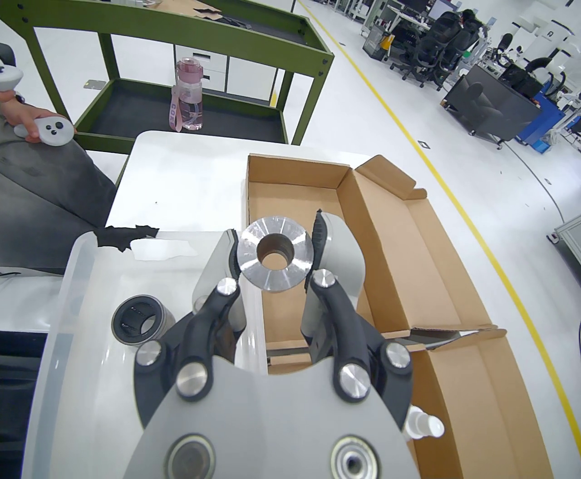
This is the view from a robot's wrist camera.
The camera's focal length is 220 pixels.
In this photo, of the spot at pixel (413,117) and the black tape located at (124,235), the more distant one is the spot at pixel (413,117).
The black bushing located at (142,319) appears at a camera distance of two hundred seventy-two millimetres.
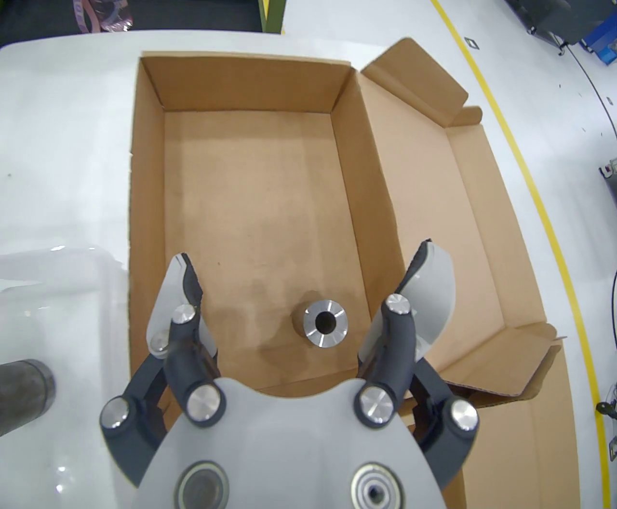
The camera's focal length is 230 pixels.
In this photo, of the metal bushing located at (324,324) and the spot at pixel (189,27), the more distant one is the spot at pixel (189,27).
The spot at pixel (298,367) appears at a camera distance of two hundred twenty-one millimetres.
